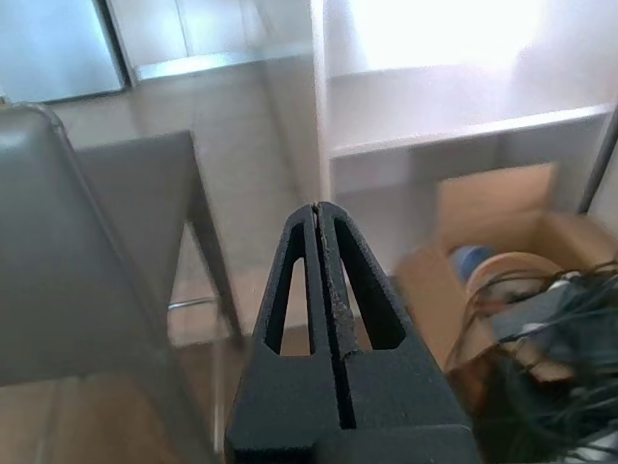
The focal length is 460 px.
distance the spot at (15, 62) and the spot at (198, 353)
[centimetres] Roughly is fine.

193 cm

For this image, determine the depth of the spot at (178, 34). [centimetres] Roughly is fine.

226 cm

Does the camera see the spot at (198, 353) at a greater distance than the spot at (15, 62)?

No

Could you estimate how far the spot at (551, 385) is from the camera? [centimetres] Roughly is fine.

65 cm

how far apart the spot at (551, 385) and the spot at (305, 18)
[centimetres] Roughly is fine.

64 cm

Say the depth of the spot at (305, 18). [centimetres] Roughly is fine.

69 cm

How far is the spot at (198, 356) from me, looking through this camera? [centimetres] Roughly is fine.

106 cm

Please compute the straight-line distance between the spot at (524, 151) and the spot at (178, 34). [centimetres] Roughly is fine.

181 cm

